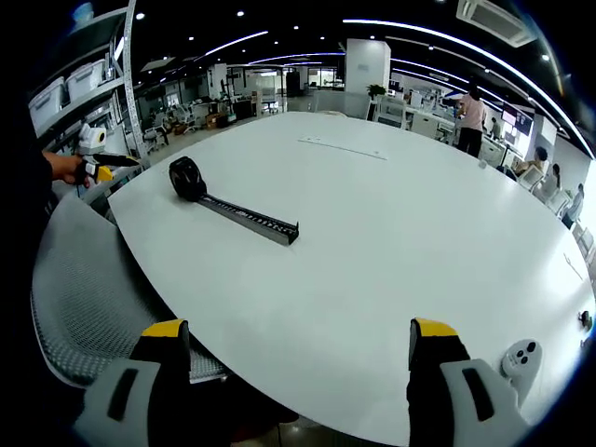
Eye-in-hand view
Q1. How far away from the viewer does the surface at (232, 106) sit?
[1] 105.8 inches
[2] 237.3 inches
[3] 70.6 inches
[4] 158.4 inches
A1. [4] 158.4 inches

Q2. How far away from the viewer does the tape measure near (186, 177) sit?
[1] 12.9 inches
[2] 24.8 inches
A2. [1] 12.9 inches

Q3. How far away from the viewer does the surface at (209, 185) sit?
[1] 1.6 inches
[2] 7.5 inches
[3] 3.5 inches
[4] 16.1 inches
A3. [4] 16.1 inches

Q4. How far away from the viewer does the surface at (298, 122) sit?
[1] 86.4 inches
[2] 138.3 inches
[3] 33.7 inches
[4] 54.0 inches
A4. [3] 33.7 inches

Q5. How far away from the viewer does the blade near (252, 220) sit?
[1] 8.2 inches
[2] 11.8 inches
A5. [2] 11.8 inches

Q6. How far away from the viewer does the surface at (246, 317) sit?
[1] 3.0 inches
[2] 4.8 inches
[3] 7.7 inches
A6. [3] 7.7 inches

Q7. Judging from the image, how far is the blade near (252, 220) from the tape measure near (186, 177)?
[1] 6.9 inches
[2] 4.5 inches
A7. [1] 6.9 inches

